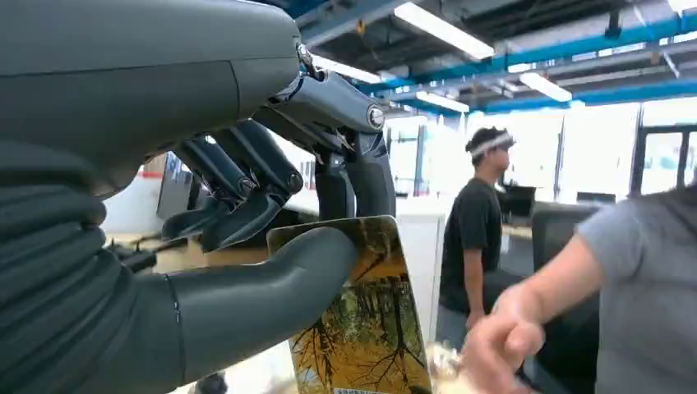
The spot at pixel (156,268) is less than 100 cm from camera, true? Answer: yes
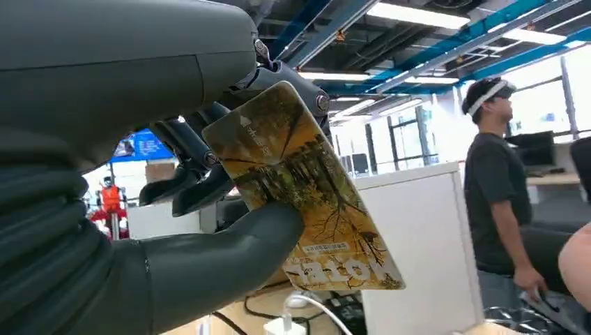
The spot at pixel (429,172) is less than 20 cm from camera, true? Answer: no
